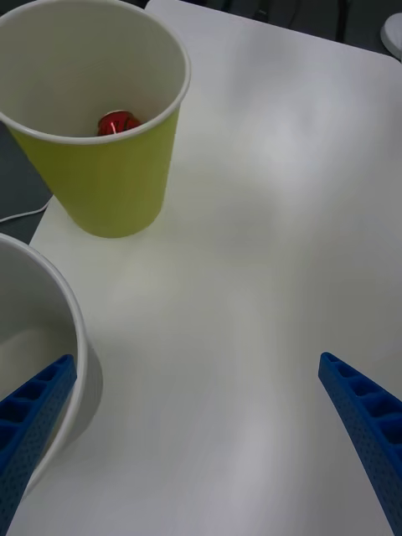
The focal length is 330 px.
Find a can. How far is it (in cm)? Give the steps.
Pixel: (117, 124)
Edge pixels: (98, 125), (135, 118)
Size in the image = sqrt((135 - 98)**2 + (125 - 118)**2) = 38 px
True size ~ 5.3 cm
Distance from the camera = focal length * true size / size in the image = 330 * 5.3 / 38 = 46.0 cm
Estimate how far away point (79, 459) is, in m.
0.390
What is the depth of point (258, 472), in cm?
40.8
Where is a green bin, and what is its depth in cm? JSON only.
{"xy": [117, 184], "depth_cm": 36.8}
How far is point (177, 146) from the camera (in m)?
0.595
